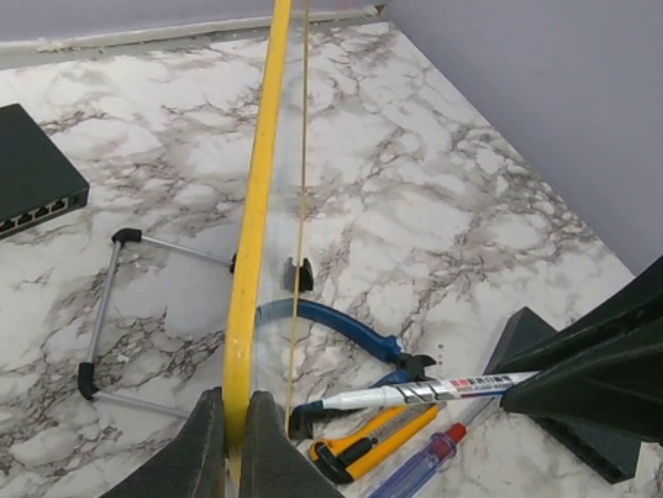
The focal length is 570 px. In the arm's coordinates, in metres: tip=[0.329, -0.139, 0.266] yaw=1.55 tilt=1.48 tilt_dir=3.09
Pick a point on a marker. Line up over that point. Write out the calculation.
Marker: pixel (492, 384)
Where the gripper would land: (240, 405)
Error right in the picture ≈ 0.141 m
Error up in the picture ≈ 0.063 m
Picture right, in the arm's axes = (cos(yaw), sin(yaw)) = (cos(1.55), sin(1.55)) = (0.021, 1.000)
Picture up, in the arm's axes = (-sin(yaw), cos(yaw)) = (-1.000, 0.021)
Move = error right * picture right + error up * picture up = 0.141 * (0.021, 1.000) + 0.063 * (-1.000, 0.021) = (-0.060, 0.142) m
Target = tip + move = (0.329, -0.139) + (-0.060, 0.142) = (0.269, 0.003) m
Length of the move = sqrt((-0.060)^2 + 0.142^2) = 0.154 m
Lined up before moving (within 0.02 m)? 0.154 >= 0.02, so no
